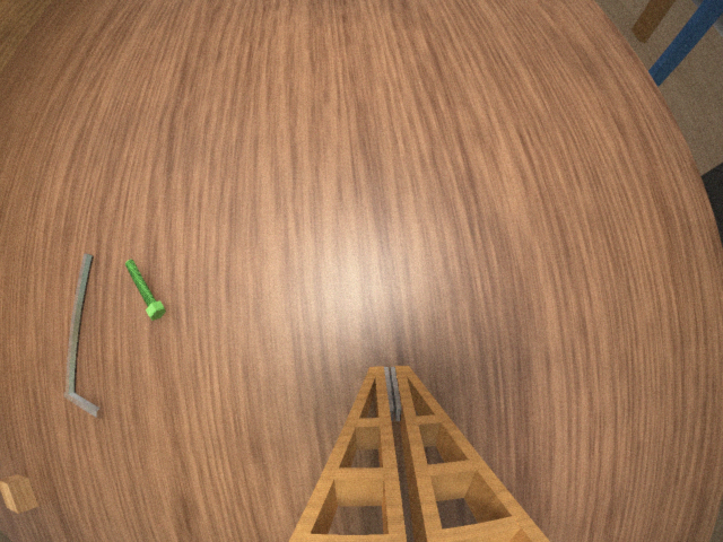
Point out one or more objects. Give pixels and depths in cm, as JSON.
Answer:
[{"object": "hex key", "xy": [76, 340], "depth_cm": 11.9}, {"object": "bolt", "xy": [154, 306], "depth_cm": 11.5}]

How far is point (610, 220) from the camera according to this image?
11.8 cm

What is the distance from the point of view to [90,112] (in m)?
0.156

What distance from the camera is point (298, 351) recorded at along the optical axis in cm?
11.6

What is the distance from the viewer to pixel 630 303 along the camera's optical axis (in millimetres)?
110

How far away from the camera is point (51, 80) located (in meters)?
0.181

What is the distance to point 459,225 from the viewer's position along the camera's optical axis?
12.2 cm

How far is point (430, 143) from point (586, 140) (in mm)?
85

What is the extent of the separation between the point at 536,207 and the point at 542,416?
0.282 feet

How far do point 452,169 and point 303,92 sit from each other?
82 millimetres

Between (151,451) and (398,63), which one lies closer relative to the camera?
(151,451)

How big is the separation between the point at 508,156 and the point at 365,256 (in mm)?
79

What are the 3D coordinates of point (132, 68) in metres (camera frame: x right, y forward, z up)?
(-0.167, 0.161, 0.148)

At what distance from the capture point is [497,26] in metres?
0.146

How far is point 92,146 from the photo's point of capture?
148 mm

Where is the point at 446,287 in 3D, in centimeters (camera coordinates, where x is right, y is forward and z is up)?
(3.2, 11.8, -0.6)

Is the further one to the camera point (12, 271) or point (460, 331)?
point (12, 271)

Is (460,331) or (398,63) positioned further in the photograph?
(398,63)
